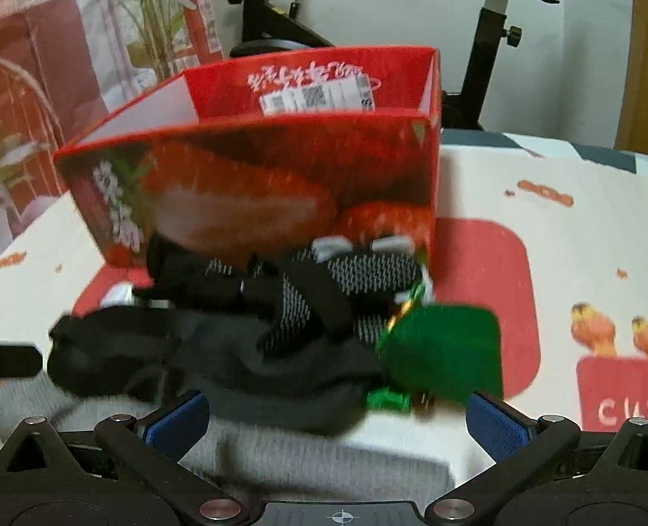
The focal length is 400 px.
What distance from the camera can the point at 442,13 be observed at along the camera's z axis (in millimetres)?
945

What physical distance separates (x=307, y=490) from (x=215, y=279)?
149 millimetres

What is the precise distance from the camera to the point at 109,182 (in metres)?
0.271

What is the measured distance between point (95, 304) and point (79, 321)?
71 millimetres

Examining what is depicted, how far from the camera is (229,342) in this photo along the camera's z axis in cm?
22.9

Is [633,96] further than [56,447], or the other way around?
[633,96]

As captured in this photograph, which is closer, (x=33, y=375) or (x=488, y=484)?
(x=488, y=484)

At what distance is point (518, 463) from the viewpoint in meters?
0.068

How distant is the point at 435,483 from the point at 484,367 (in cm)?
6.1

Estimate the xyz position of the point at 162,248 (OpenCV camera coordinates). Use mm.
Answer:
(-112, -12, 261)

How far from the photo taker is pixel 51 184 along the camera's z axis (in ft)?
1.637

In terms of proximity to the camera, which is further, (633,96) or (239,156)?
(633,96)

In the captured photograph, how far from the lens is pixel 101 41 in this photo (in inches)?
20.57

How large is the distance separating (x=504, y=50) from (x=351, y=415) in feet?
3.837

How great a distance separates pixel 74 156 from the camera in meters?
0.262

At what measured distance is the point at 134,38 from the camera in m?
0.589

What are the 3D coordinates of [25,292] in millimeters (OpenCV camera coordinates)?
(-325, 23, 341)

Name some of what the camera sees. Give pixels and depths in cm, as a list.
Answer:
- white cloth (622,258): 25.9 cm
- grey knitted cloth (314,465): 14.9 cm
- green pouch (442,359): 17.1 cm
- red strawberry box (272,179): 23.5 cm
